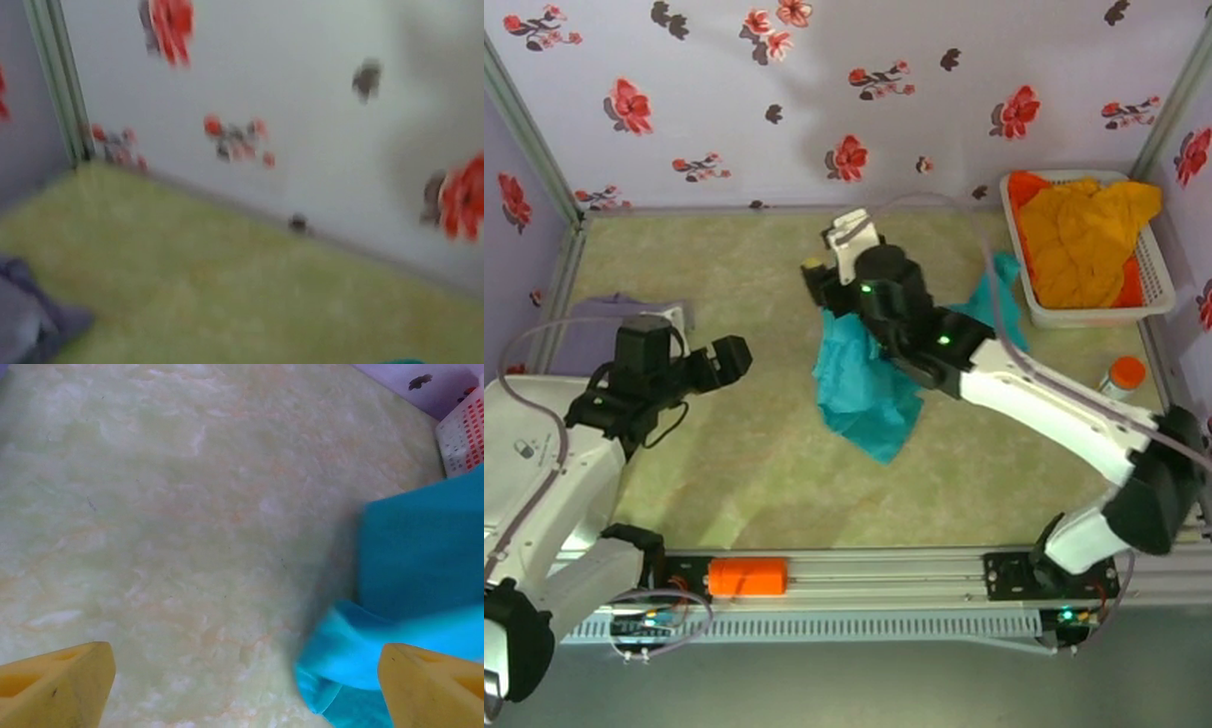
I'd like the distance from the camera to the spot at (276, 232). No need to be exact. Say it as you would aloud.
Sixty-two centimetres.

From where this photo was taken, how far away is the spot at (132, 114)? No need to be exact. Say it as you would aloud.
Seventy-two centimetres.

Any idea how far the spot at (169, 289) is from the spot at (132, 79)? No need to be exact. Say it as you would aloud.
Thirty-two centimetres.

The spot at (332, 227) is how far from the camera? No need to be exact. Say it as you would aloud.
Sixty-two centimetres.

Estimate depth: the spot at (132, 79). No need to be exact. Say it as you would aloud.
Sixty-nine centimetres.

